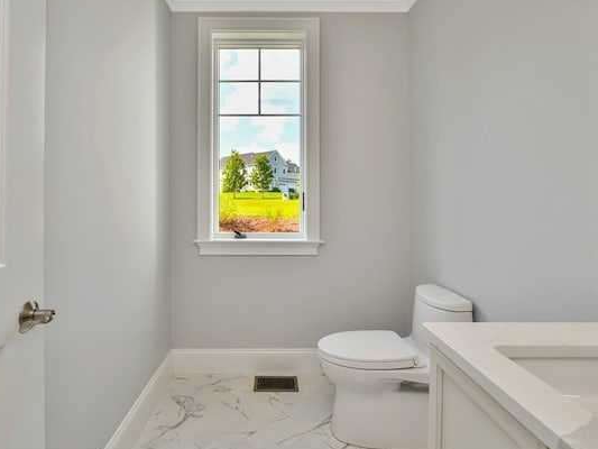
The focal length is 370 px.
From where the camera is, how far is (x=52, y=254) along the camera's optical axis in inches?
42.4

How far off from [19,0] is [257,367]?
221 centimetres

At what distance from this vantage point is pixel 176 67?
2405 mm

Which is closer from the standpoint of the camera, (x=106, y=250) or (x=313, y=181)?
(x=106, y=250)

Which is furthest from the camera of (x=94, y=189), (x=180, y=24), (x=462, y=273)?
(x=180, y=24)

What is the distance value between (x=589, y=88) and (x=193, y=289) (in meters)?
2.19

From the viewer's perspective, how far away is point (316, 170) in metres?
2.43

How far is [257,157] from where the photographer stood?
8.23 ft

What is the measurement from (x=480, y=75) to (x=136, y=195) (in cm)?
165

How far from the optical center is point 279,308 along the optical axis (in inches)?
96.6

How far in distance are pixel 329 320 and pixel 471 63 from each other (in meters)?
1.66

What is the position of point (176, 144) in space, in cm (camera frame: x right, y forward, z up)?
(-80, 242, 52)

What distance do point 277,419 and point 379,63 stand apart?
2.22 meters

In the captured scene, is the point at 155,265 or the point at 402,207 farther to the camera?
the point at 402,207

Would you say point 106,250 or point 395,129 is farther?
point 395,129

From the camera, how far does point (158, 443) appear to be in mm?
1691

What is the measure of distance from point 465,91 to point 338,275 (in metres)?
1.29

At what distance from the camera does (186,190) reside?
7.97ft

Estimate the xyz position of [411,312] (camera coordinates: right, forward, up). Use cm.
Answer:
(74, 246, -58)

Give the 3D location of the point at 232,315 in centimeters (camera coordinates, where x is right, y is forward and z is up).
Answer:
(-44, 244, -60)

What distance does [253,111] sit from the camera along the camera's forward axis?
8.26ft

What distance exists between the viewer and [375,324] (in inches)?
96.3

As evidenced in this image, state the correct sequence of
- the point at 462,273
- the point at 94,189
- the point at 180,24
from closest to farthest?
the point at 94,189
the point at 462,273
the point at 180,24
